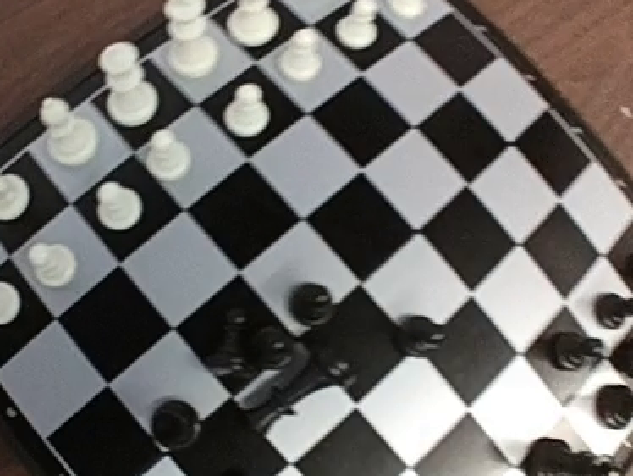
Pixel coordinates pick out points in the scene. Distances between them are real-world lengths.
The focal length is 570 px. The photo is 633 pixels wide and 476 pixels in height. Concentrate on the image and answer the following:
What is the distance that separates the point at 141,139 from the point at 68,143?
29 millimetres

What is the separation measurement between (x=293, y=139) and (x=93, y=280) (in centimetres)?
9.4

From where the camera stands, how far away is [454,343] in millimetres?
213

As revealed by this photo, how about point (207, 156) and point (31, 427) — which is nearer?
point (31, 427)

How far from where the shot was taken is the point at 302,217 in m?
0.216

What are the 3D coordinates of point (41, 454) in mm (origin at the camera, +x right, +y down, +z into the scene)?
(-99, 78, 179)

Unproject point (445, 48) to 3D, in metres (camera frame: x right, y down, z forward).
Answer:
(0.060, -0.086, 0.248)

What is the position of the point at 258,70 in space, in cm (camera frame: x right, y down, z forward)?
(-2.3, -7.0, 23.0)

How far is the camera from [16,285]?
0.193 meters

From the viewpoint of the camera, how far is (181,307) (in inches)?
7.89

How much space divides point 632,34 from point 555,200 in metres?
0.149

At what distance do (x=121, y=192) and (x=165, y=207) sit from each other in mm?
19

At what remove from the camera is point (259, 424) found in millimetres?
186

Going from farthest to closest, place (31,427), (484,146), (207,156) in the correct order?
1. (484,146)
2. (207,156)
3. (31,427)

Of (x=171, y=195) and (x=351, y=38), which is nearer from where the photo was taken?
(x=171, y=195)

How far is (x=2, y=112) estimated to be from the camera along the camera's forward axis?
0.226 m

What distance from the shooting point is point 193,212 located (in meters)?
0.210

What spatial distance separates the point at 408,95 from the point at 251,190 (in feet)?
0.263

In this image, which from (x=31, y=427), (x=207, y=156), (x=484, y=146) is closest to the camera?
(x=31, y=427)

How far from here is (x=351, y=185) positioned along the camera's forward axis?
0.222 meters

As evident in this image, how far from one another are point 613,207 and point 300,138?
0.147m

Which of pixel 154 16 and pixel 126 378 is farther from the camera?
pixel 154 16

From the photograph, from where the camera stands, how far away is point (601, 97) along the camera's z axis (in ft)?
0.911
